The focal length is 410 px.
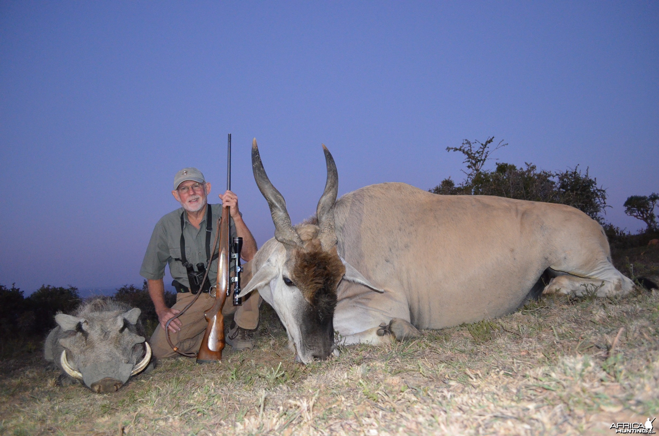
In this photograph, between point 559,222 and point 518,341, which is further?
point 559,222

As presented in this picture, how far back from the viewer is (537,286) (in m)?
4.79

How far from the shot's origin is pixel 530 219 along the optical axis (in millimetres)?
4578

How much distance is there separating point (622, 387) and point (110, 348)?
3.93 metres

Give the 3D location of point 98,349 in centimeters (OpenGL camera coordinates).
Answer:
(-215, -122, -377)

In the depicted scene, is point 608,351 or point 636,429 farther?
point 608,351

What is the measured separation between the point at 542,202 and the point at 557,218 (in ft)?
1.24

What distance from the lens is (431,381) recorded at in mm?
2180

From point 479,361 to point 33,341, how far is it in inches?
331

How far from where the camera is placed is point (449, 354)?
287cm

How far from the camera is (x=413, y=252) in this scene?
4363 mm

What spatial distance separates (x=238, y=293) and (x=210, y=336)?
54cm

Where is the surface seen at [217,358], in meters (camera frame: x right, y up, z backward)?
(-1.22, -1.52, -4.40)

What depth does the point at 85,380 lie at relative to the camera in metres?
3.62

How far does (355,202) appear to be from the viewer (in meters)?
4.56

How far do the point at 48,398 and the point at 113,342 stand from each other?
667 mm

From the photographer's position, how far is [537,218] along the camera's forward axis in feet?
15.0

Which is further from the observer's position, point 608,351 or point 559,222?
point 559,222

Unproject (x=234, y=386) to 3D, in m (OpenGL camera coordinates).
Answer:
(-0.68, -1.21, -2.90)

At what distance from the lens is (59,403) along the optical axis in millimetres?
3471

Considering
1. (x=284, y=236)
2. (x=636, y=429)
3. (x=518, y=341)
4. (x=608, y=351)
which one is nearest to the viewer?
(x=636, y=429)

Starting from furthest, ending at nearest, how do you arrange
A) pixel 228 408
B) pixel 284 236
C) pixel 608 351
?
1. pixel 284 236
2. pixel 228 408
3. pixel 608 351

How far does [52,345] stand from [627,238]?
1351 centimetres
